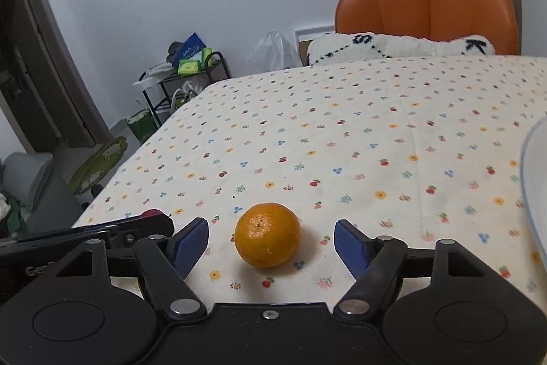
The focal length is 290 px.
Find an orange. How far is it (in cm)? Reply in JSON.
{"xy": [267, 233], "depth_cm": 15.4}
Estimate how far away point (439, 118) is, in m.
0.237
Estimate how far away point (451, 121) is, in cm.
23.0
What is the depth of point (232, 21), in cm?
164.3
